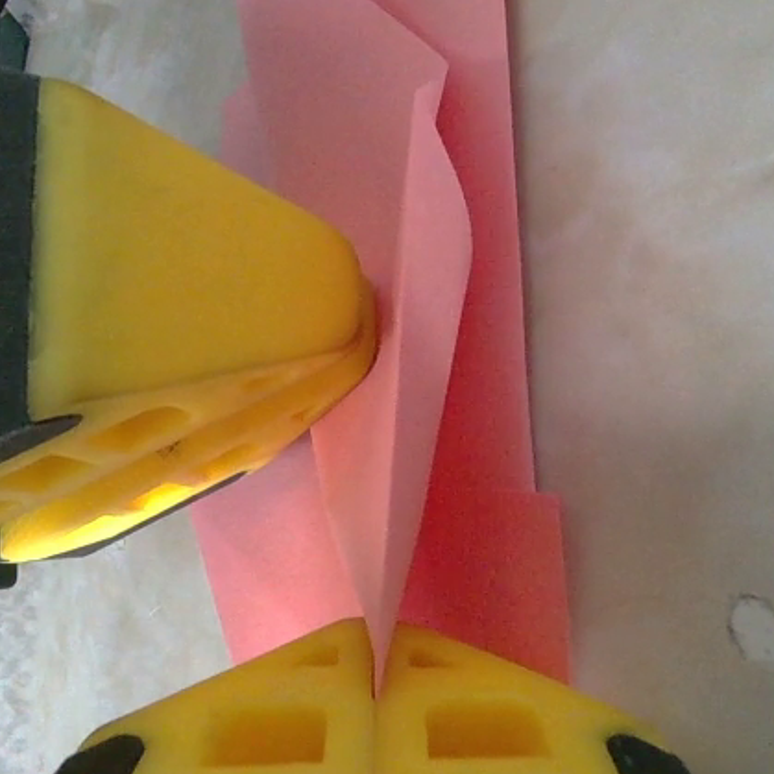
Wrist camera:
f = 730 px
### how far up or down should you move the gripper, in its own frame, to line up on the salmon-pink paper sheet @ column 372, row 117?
up 6.0 centimetres

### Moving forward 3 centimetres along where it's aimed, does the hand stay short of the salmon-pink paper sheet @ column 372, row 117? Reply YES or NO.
YES

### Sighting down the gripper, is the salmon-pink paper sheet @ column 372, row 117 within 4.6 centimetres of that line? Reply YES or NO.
NO

